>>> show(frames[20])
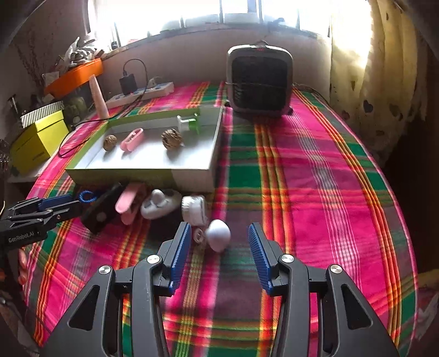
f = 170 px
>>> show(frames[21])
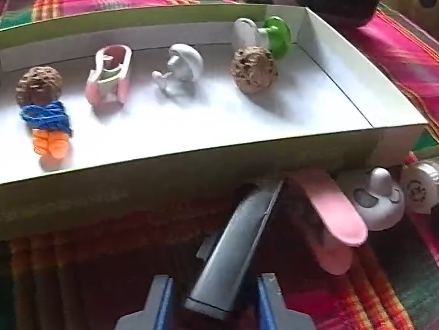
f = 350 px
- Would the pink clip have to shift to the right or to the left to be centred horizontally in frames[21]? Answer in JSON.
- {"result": "left"}
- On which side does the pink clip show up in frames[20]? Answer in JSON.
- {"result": "left"}
